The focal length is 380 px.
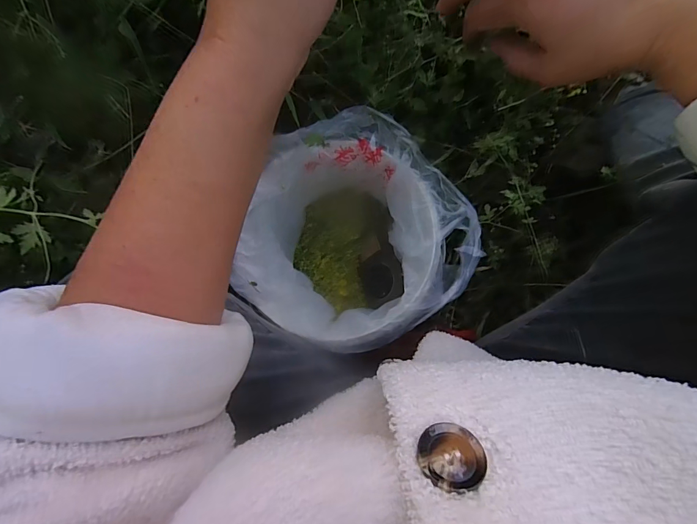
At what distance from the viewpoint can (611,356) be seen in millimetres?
318

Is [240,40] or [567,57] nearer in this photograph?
[240,40]

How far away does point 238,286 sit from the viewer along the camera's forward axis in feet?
1.30

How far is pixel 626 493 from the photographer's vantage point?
13.6 cm

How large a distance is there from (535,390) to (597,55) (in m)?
0.20

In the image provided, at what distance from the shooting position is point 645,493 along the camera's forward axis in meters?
0.13

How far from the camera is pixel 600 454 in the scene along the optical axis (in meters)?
0.14

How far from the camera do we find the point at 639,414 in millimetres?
148

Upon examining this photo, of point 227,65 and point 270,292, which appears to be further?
point 270,292

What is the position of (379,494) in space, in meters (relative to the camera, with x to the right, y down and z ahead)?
(0.011, 0.084, 0.138)

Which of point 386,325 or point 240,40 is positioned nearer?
point 240,40

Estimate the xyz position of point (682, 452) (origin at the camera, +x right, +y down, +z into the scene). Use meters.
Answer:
(0.118, 0.067, 0.136)

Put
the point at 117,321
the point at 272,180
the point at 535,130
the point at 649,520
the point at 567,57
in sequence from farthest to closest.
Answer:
1. the point at 535,130
2. the point at 272,180
3. the point at 567,57
4. the point at 117,321
5. the point at 649,520

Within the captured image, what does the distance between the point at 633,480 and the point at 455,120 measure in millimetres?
456

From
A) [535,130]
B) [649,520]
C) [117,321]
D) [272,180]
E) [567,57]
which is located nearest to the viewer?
[649,520]

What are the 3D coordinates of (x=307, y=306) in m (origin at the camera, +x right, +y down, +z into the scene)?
(-0.047, 0.052, 0.441)

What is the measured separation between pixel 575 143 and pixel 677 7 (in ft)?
1.35

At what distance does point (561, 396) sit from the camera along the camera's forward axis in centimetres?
16.0

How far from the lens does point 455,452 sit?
0.462 feet

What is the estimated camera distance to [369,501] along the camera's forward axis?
0.450 ft

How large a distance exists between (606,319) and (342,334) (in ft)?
0.80

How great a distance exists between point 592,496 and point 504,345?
0.28 m

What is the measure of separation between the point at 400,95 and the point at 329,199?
0.632ft
